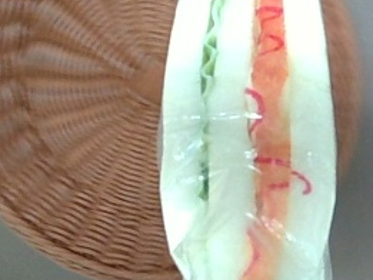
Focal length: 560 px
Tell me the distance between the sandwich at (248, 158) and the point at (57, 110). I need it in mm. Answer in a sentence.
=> Between the sandwich at (248, 158) and the point at (57, 110), the distance is 336 mm.
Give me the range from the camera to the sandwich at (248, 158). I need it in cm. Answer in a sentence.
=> Seen from the camera, the sandwich at (248, 158) lies at a depth of 13.6 cm.
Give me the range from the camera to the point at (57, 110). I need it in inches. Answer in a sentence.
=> The point at (57, 110) has a depth from the camera of 17.8 in.
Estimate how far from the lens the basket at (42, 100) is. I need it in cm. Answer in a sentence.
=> Along the camera's viewing axis, the basket at (42, 100) is 45.3 cm out.
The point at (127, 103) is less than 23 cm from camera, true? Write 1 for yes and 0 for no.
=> 0
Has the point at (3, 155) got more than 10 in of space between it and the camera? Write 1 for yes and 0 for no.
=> 1
